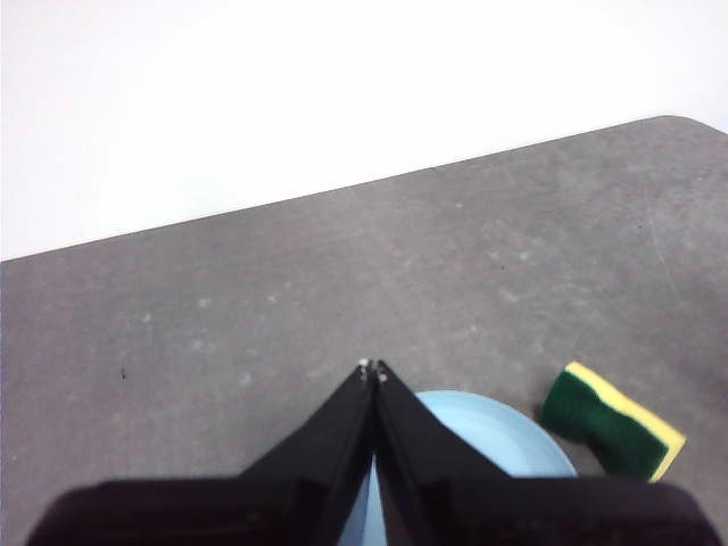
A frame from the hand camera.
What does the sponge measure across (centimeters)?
Around 5.9 centimeters, I'd say.
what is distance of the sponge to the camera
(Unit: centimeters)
Roughly 43.5 centimeters from the viewpoint.
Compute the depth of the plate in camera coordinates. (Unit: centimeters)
That's 46.9 centimeters.
